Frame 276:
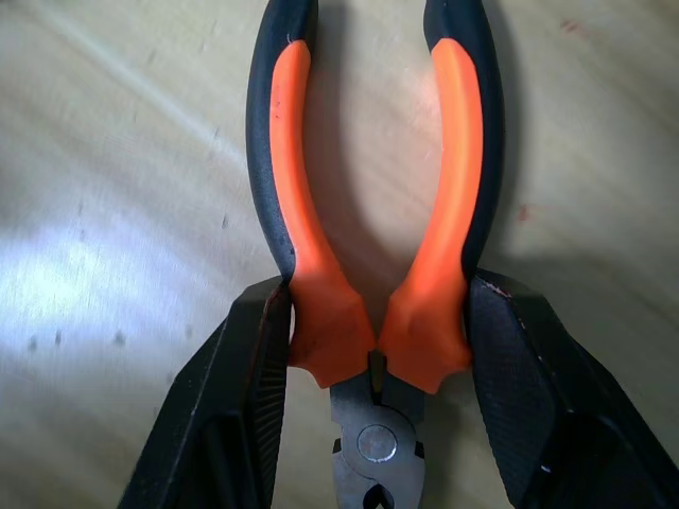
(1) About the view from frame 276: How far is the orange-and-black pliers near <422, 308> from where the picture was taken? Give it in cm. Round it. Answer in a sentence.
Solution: From the lens, the orange-and-black pliers near <422, 308> are about 9 cm away.
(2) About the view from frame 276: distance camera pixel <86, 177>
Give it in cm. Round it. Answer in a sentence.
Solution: The z-distance from the camera to pixel <86, 177> is 11 cm.
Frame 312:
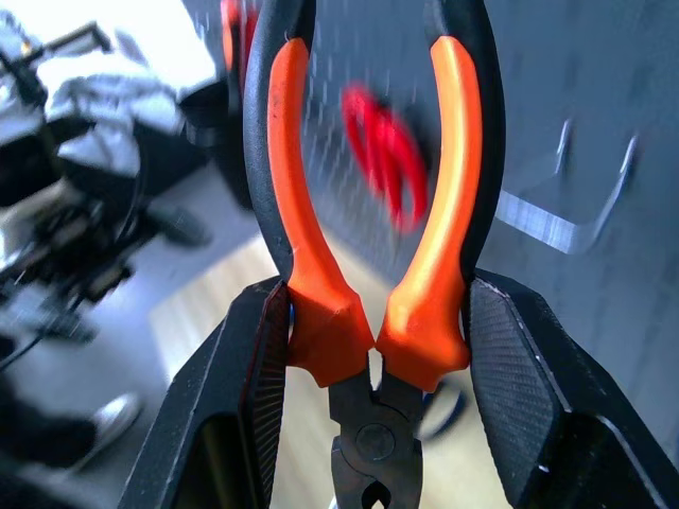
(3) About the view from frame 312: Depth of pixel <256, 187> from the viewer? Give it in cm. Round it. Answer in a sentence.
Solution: The picture puts pixel <256, 187> at a depth of 9 cm.
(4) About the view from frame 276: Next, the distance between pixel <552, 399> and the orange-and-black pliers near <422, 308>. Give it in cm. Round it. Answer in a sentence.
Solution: In the real scene, pixel <552, 399> and the orange-and-black pliers near <422, 308> are separated by 3 cm, point to point.
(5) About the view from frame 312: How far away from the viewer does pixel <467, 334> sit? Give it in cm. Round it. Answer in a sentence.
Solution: Pixel <467, 334> appears at a camera distance of 9 cm.
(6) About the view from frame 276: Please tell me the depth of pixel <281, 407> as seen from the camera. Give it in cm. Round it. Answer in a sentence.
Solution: Pixel <281, 407> lies at roughly 8 cm from the camera.
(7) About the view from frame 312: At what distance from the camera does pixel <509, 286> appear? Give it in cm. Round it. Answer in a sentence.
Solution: The camera sees pixel <509, 286> at a depth of 8 cm.
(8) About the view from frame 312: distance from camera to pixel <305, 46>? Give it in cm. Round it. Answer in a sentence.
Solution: Pixel <305, 46> has a depth from the camera of 9 cm.
